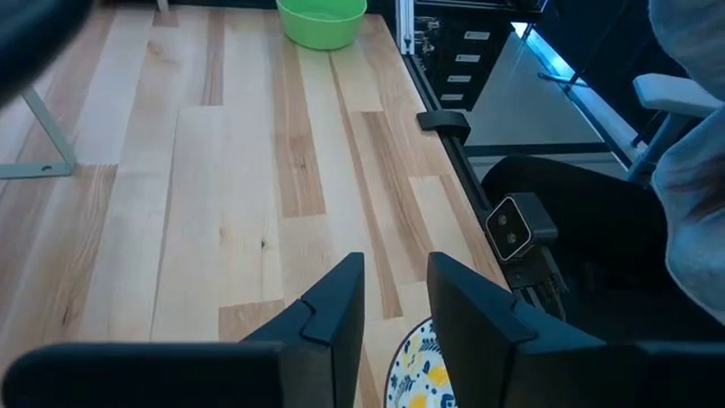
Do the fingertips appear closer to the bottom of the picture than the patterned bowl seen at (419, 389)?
no
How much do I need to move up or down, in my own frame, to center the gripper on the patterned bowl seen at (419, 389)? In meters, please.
down: 0.132
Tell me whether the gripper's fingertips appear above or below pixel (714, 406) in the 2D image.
above
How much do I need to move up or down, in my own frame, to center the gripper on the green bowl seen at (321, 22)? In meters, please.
up: 0.116
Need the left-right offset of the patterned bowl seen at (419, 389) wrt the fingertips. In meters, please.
right: 0.024
